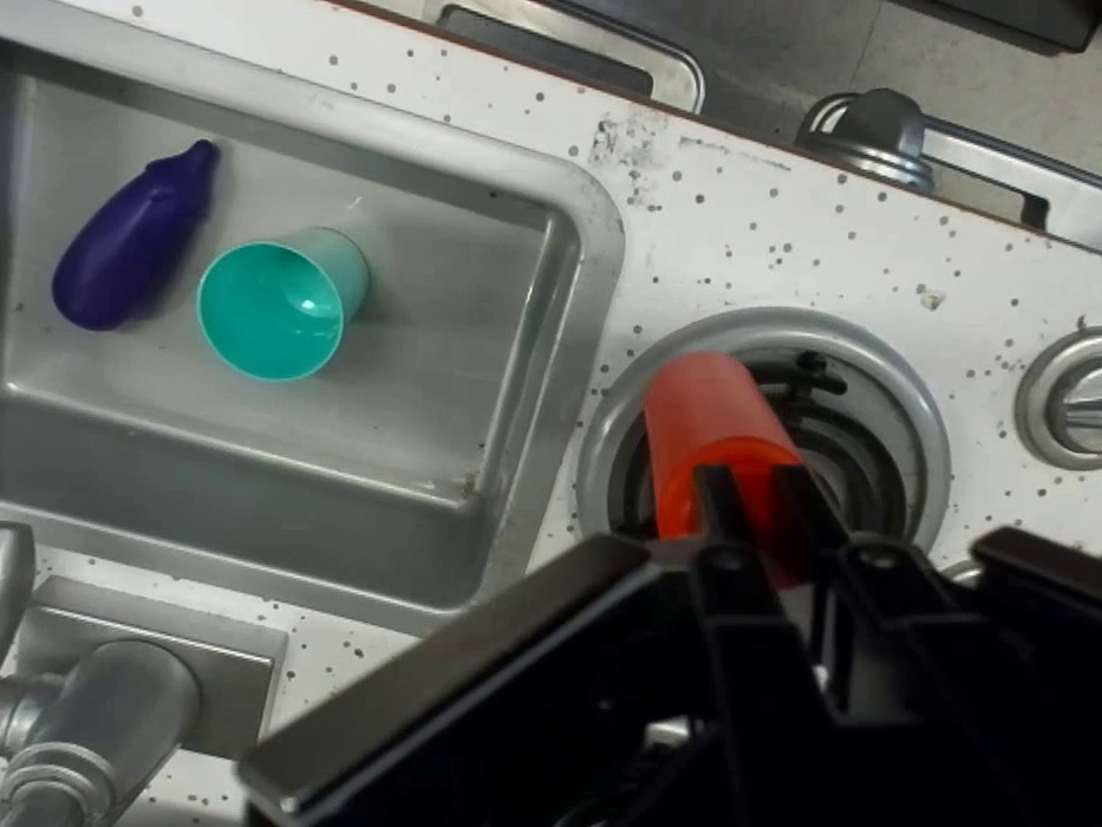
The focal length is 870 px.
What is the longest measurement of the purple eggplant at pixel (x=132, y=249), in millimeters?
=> Maybe 88 mm.
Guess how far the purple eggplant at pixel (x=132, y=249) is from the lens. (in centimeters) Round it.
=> I'd say 34 cm.
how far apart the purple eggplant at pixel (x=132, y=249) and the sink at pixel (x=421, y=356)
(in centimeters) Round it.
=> Straight line: 12 cm.
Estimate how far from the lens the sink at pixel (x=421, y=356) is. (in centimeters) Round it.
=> Looks like 37 cm.
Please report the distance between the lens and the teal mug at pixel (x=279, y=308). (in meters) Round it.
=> Maybe 0.33 m.
